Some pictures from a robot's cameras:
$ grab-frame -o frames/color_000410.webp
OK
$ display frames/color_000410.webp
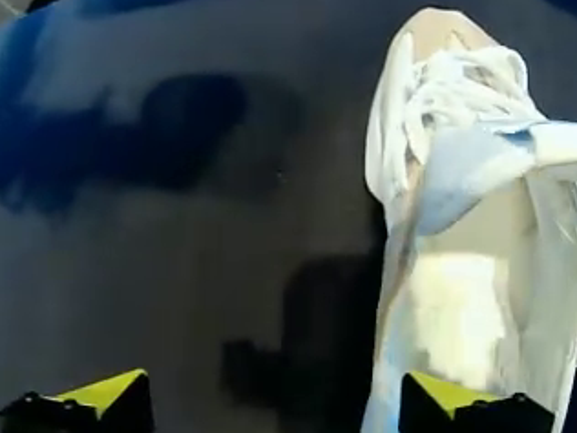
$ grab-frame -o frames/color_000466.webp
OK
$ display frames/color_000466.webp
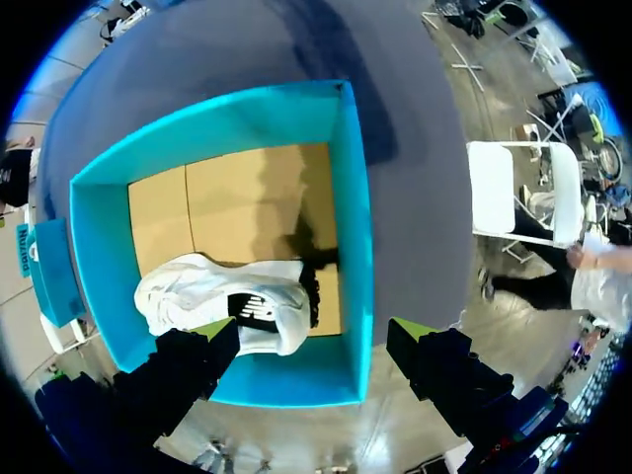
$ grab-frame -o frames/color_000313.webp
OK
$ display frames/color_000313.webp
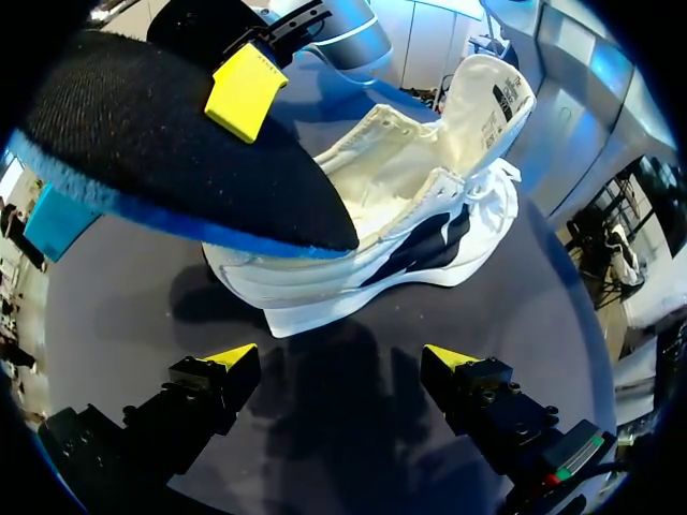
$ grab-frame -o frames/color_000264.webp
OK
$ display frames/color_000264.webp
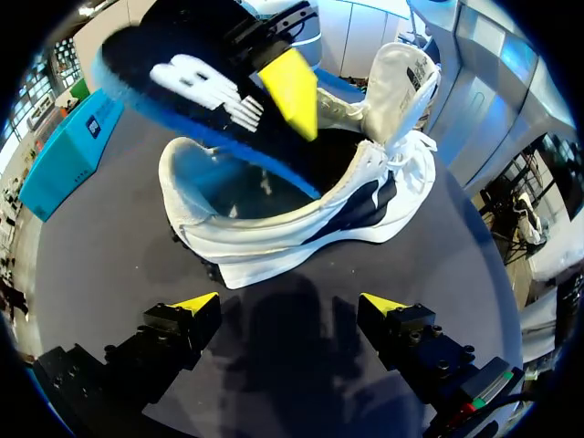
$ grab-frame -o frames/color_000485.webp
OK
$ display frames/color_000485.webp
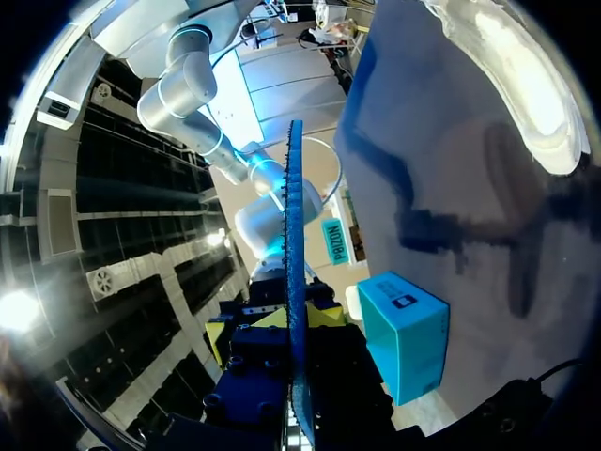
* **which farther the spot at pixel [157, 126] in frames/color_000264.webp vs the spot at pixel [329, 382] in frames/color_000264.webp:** the spot at pixel [157, 126] in frames/color_000264.webp
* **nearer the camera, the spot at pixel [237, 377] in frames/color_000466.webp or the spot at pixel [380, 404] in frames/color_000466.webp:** the spot at pixel [237, 377] in frames/color_000466.webp
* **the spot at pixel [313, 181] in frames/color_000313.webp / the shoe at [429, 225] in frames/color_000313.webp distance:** 0.070 m
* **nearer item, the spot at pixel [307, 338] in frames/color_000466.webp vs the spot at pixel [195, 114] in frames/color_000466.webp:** the spot at pixel [195, 114] in frames/color_000466.webp
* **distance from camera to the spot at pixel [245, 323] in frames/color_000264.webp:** 0.151 m
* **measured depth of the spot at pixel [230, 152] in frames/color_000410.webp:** 0.269 m
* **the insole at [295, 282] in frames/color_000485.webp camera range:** 0.081 m
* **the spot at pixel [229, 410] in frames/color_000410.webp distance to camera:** 0.225 m
